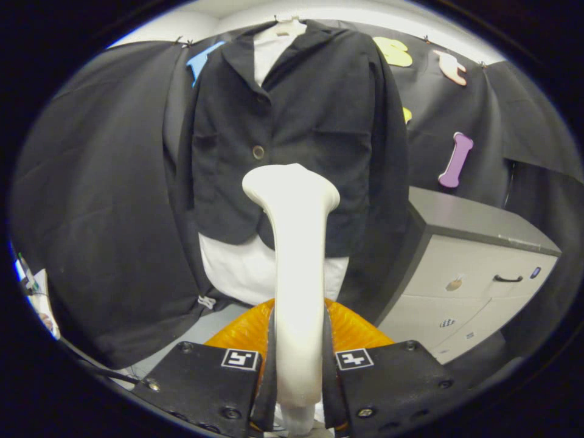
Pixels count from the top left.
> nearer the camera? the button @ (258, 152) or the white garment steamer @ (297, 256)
The white garment steamer.
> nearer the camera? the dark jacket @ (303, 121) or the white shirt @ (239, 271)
The dark jacket.
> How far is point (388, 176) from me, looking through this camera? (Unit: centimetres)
Approximately 31.6cm.
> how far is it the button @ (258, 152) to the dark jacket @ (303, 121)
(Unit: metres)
Approximately 0.098m.
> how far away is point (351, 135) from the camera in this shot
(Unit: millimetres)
Approximately 278mm.
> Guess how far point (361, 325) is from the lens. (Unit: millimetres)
Approximately 93mm.
